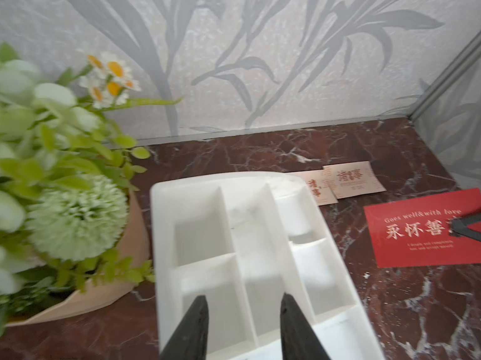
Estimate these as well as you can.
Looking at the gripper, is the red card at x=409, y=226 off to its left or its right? Right
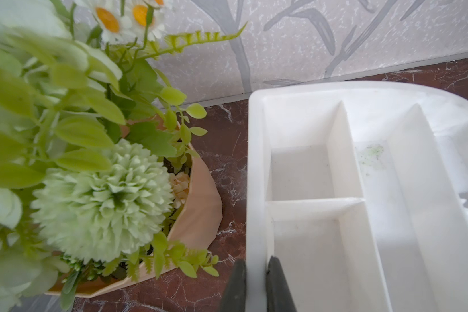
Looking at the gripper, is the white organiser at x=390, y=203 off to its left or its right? Right
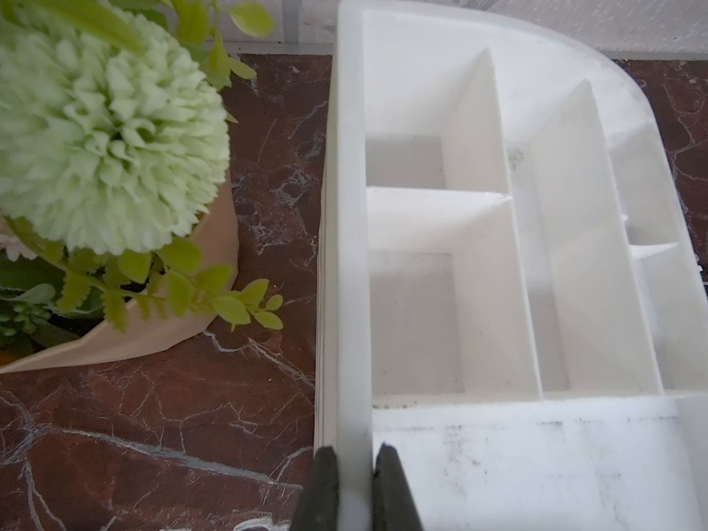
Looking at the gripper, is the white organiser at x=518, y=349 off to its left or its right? Right
